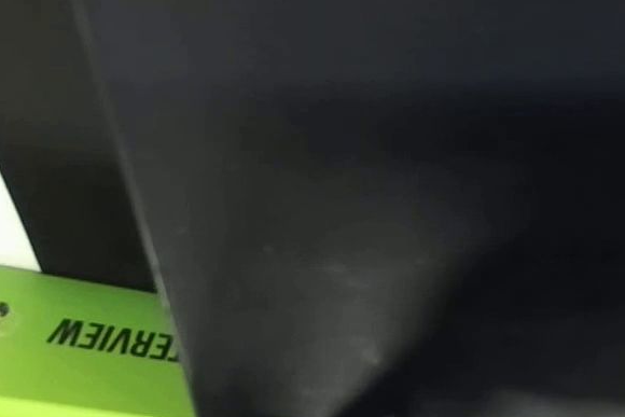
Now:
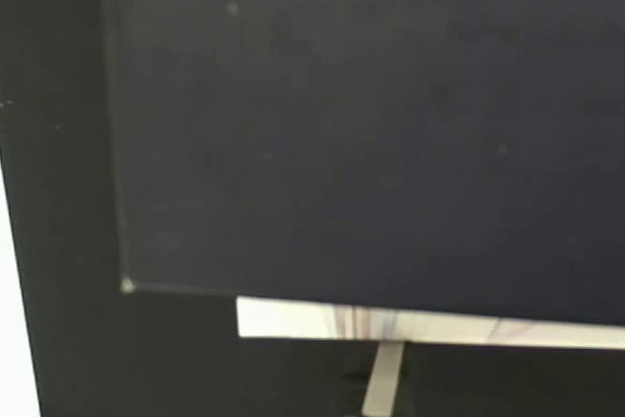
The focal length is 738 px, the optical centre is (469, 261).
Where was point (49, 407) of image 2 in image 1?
out of view
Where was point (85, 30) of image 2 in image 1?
out of view
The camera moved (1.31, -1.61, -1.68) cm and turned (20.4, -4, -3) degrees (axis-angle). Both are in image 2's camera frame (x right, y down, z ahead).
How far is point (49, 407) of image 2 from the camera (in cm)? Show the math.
In image 1: out of view, so can't triangulate
Estimated depth ≈ 19.6 cm
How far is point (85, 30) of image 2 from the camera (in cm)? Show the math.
In image 1: out of view, so can't triangulate
Estimated depth ≈ 16.7 cm
